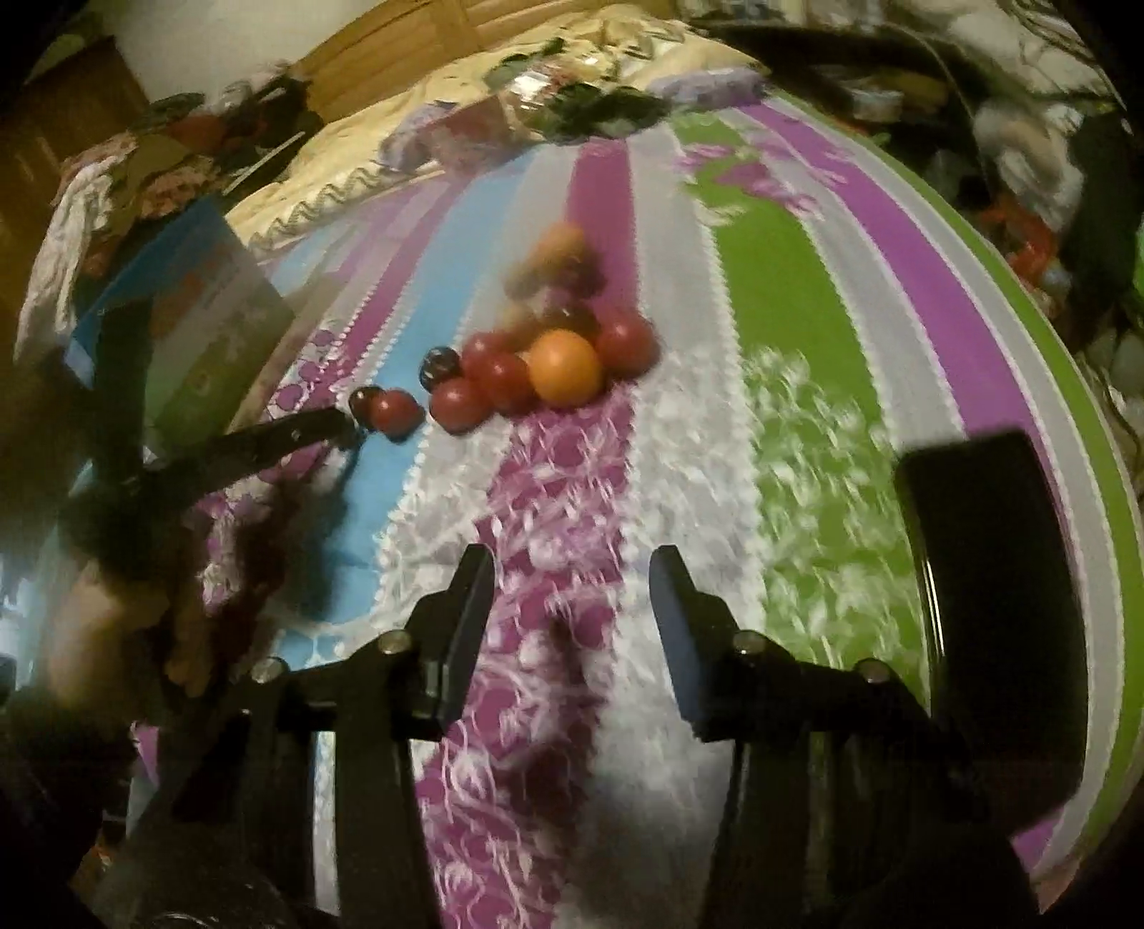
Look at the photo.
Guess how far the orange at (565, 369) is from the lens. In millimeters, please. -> 193
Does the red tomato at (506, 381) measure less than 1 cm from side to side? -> No
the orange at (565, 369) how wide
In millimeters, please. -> 32
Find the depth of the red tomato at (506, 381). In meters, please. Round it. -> 0.21
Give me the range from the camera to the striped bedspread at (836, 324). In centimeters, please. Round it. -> 17
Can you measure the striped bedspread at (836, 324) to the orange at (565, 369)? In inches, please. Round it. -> 5
